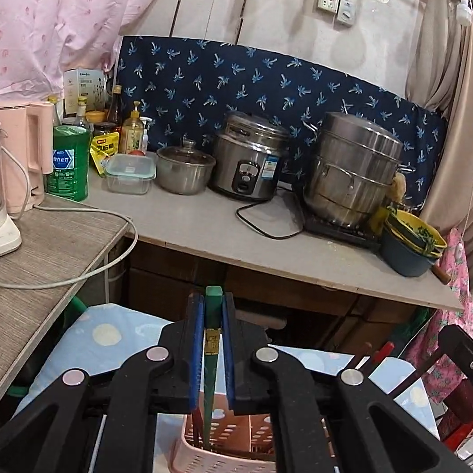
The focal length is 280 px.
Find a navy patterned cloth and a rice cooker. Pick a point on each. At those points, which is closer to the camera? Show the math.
Navy patterned cloth: pixel (185, 85), depth ≈ 99.0 cm
Rice cooker: pixel (250, 147), depth ≈ 79.3 cm
Depths: 79.3 < 99.0
Closer: rice cooker
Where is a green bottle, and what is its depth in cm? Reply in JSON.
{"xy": [66, 181], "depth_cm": 60.6}
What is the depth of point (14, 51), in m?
0.428
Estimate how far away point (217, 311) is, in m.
0.113
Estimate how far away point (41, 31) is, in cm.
49.1
